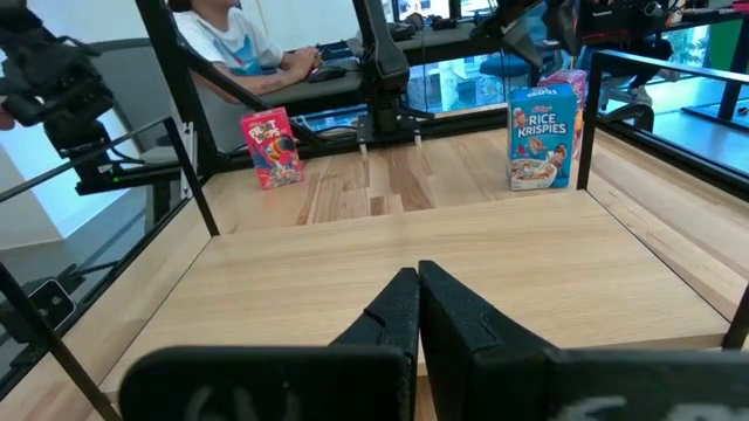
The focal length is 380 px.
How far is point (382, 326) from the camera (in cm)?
6.7
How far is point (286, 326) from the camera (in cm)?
28.1
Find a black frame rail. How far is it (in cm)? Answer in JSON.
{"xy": [16, 297], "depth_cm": 23.2}
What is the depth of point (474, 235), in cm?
34.8
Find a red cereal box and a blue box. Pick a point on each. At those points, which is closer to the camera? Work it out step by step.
Red cereal box: at (266, 128), depth ≈ 60.9 cm
Blue box: at (542, 107), depth ≈ 45.0 cm
Depths: 45.0 < 60.9
Answer: blue box
